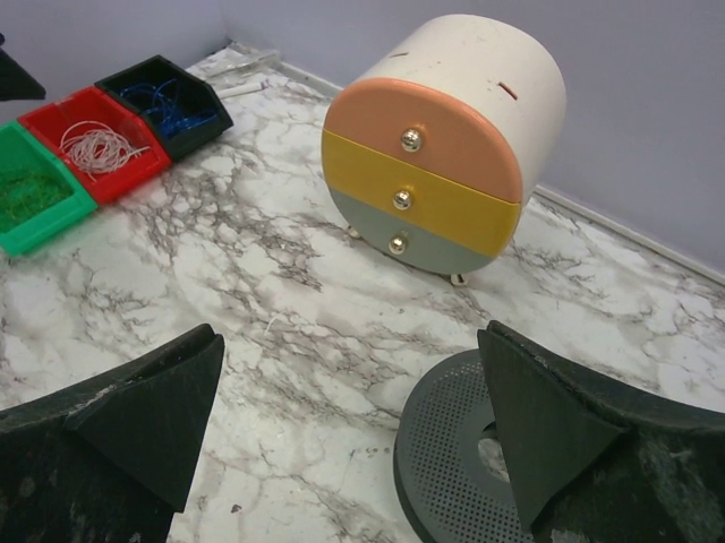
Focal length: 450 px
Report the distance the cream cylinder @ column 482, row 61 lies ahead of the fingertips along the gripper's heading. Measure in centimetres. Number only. 34.3
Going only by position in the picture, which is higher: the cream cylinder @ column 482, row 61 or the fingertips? the cream cylinder @ column 482, row 61
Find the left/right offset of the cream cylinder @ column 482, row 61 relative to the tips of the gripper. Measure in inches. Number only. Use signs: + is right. 4.6
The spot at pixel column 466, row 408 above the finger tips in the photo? no
